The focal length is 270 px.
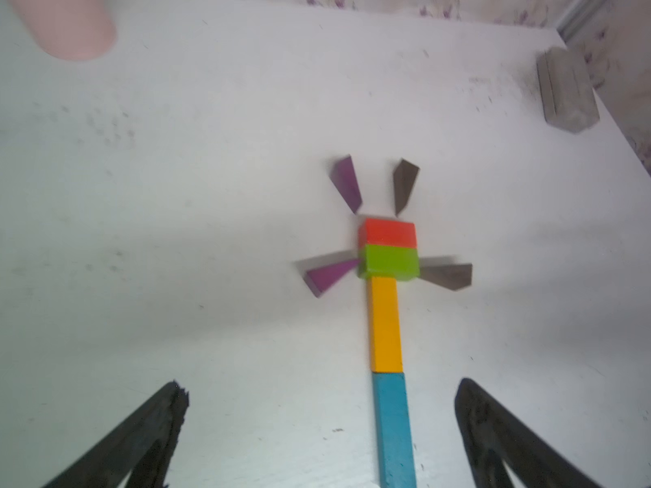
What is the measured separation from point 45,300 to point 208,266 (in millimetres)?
142

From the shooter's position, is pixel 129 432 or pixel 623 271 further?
pixel 623 271

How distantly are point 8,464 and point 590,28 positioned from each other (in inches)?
43.71

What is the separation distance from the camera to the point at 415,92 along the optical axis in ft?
1.467

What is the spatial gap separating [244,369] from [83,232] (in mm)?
209

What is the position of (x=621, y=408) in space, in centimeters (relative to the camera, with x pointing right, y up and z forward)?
(34.3, -17.8, 32.6)

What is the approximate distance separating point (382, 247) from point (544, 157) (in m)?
0.357

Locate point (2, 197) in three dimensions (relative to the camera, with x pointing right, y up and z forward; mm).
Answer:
(-326, 44, 269)

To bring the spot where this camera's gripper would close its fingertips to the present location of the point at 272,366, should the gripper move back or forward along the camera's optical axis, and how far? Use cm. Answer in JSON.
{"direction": "forward", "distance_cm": 17.1}

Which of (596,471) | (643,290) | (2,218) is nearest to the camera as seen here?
(2,218)

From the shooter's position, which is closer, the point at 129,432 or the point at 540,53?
the point at 129,432

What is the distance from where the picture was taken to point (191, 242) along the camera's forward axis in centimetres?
29.2

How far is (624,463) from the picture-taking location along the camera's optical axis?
0.997 feet

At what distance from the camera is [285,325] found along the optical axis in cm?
28.2

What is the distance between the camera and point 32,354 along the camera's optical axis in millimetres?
232

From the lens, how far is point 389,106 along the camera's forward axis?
424mm

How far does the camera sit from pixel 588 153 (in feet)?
1.576

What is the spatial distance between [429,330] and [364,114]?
0.295m

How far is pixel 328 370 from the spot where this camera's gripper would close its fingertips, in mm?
193

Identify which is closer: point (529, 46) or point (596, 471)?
point (596, 471)

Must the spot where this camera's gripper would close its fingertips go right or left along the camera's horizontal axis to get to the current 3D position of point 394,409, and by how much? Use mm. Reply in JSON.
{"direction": "right", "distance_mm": 67}

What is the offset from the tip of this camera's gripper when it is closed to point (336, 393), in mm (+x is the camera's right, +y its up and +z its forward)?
(12, -88, 175)

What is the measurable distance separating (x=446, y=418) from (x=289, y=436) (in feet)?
0.523

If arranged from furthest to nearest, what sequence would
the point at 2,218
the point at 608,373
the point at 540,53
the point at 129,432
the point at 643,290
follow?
the point at 540,53, the point at 643,290, the point at 608,373, the point at 2,218, the point at 129,432

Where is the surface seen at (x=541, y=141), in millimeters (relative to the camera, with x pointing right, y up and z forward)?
(363, 161, 465)

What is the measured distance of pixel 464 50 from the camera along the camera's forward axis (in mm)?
517

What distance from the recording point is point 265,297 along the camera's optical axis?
11.35 inches
